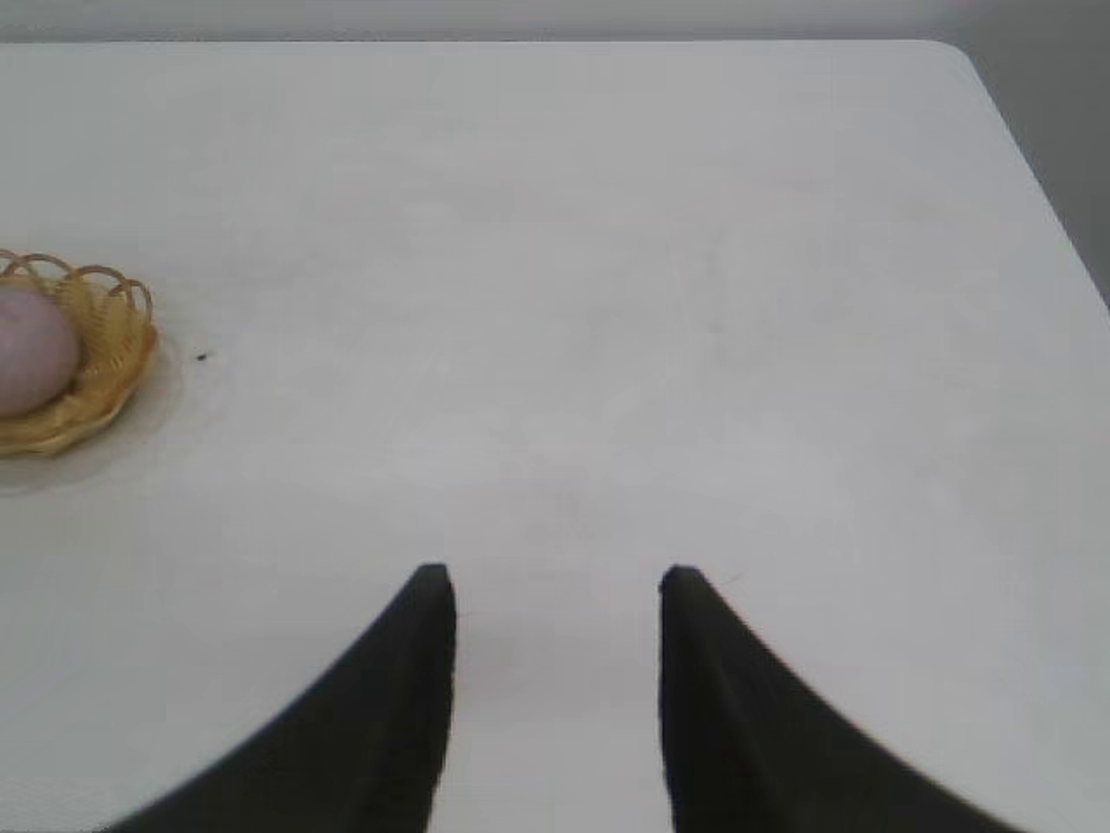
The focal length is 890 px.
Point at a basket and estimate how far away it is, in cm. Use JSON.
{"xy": [110, 347], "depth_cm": 39.1}
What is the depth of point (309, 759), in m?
0.07
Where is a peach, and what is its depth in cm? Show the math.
Pixel: (30, 344)
Edge pixels: (39, 292), (39, 405)
Apparent size = 405 - 292 = 113 px
Real size: about 4.9 cm
Distance from the camera = focal length * real size / apparent size = 890 * 4.9 / 113 = 38.6 cm
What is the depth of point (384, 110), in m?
0.53
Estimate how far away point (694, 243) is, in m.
0.45
